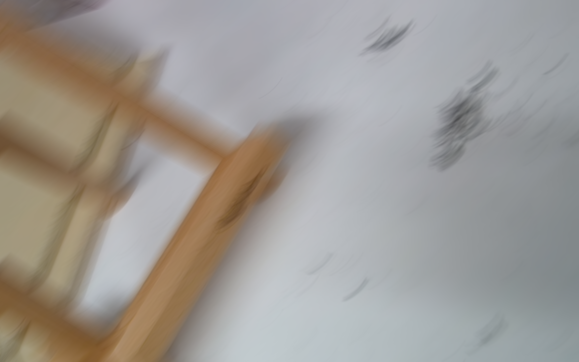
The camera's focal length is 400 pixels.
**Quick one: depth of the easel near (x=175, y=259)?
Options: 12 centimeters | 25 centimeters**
25 centimeters

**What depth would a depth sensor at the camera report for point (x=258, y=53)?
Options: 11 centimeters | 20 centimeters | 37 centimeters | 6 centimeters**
37 centimeters

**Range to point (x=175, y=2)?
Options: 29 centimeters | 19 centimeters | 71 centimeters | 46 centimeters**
46 centimeters

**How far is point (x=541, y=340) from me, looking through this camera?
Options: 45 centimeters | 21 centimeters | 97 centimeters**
21 centimeters

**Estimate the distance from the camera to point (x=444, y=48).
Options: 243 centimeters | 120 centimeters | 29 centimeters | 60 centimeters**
29 centimeters

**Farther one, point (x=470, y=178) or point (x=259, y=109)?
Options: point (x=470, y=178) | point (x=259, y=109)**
point (x=259, y=109)

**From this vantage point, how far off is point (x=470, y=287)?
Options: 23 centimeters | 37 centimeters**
23 centimeters

